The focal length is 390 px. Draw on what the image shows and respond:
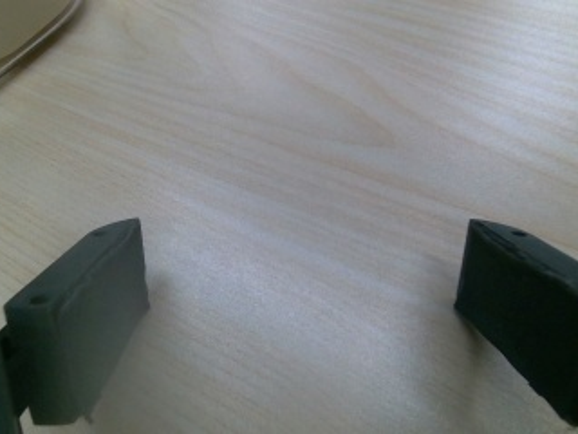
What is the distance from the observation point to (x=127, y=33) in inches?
7.47

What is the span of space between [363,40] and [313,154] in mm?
71

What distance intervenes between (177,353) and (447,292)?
3.40 inches

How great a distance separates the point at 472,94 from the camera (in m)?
0.167

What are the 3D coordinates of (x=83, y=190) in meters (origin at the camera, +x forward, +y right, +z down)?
(0.147, -0.079, -0.010)

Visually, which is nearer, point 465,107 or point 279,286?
point 279,286

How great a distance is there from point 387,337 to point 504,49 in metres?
0.144

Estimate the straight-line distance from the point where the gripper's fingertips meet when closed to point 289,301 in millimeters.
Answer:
22

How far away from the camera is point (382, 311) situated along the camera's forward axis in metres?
0.124

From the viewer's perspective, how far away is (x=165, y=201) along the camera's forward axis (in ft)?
0.471

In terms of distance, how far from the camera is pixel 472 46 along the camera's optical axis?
0.182 m

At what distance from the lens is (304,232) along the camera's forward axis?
0.137 m

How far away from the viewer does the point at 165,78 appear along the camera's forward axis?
17.4 centimetres

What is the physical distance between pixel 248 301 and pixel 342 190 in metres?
0.053

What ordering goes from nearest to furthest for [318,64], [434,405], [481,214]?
[434,405]
[481,214]
[318,64]

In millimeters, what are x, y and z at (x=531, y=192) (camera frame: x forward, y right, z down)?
(145, 87, -9)

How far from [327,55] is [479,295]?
12.9cm

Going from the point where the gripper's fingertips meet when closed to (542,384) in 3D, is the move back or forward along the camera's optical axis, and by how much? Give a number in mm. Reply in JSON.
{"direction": "back", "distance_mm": 36}

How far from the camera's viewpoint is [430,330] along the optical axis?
4.81 inches

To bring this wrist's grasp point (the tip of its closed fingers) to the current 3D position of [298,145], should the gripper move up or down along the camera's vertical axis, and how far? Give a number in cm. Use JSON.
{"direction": "up", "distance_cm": 3.7}

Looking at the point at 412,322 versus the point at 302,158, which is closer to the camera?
the point at 412,322

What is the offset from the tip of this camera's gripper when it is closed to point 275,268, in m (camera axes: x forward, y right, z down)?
(0.018, -0.007, 0.009)

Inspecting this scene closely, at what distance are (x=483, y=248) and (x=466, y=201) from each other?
0.192ft

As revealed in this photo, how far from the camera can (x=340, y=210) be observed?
0.141m

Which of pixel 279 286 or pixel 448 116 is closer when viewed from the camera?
pixel 279 286

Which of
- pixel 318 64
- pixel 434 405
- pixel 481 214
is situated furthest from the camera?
pixel 318 64

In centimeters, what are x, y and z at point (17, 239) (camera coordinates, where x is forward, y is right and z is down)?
(13.8, -10.0, 0.8)
